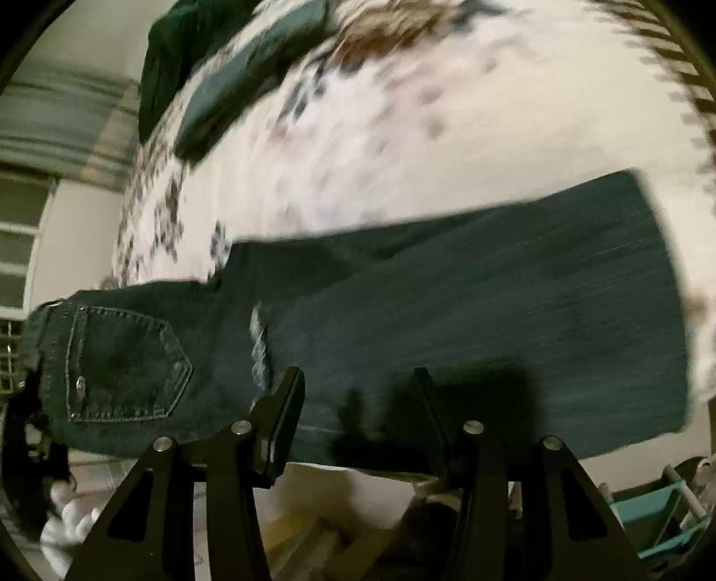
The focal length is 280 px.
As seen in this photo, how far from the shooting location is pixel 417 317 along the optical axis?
139mm

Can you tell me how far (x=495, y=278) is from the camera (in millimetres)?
116

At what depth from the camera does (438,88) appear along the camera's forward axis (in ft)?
0.460

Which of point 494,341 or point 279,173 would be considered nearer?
point 494,341

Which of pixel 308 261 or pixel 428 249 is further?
pixel 308 261

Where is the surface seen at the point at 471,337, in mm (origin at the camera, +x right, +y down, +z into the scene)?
(54, 16, 121)

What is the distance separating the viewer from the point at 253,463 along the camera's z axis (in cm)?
6.4

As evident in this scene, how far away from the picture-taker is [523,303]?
10.8 cm

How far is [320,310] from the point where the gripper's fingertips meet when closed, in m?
0.062

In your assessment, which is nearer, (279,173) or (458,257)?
(458,257)

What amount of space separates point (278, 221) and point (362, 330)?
122 millimetres

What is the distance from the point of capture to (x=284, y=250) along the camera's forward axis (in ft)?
0.665

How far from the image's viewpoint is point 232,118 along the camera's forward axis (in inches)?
11.07

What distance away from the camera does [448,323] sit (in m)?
0.128

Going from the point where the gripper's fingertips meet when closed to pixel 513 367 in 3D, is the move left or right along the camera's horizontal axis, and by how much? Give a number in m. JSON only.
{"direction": "right", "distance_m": 0.070}

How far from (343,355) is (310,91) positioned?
0.243 metres

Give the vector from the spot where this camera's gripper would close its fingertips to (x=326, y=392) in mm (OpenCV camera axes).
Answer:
(-20, 19, 33)

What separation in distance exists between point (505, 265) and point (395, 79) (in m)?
0.165

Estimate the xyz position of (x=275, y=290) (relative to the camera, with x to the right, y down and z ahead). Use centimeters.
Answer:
(-6.3, -0.9, 20.5)

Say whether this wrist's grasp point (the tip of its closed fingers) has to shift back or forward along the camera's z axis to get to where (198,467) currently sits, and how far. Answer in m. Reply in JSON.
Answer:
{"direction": "back", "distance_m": 0.070}

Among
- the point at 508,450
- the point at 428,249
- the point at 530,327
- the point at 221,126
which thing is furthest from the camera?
the point at 221,126

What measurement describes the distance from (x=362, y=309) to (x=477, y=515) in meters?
0.127

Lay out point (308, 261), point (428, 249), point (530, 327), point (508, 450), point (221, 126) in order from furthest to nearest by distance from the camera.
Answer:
point (221, 126)
point (308, 261)
point (428, 249)
point (530, 327)
point (508, 450)

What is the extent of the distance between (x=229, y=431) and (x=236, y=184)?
10.55 inches

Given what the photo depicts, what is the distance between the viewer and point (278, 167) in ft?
0.721

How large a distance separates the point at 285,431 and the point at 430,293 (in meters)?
0.095

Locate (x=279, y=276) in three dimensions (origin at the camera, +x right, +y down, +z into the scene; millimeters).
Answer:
(-60, -20, 204)
